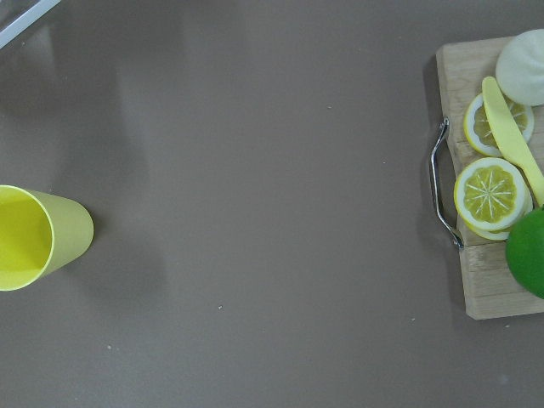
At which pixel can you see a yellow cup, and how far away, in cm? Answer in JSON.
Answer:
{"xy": [34, 237], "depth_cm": 35.2}

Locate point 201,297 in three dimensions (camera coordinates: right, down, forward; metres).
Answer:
(-0.064, 0.082, 0.359)

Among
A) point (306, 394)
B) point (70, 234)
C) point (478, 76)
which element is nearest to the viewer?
point (70, 234)

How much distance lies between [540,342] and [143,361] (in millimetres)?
359

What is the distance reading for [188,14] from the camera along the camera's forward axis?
0.358 m

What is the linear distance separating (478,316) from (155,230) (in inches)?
11.50

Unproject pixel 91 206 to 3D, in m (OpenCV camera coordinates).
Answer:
(-0.165, 0.001, 0.361)

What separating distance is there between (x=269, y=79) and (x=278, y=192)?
0.102 metres

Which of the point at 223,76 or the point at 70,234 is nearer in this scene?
the point at 70,234

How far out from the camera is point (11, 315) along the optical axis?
0.364m

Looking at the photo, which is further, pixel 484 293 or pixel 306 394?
pixel 306 394

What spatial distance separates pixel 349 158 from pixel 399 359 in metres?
0.186

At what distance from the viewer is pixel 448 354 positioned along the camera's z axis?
0.354 meters

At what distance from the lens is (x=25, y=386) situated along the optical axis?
0.365 metres

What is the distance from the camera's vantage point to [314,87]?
35.5 cm

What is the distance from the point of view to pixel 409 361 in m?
0.355

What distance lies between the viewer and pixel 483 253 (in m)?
0.336

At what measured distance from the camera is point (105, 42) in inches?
14.17
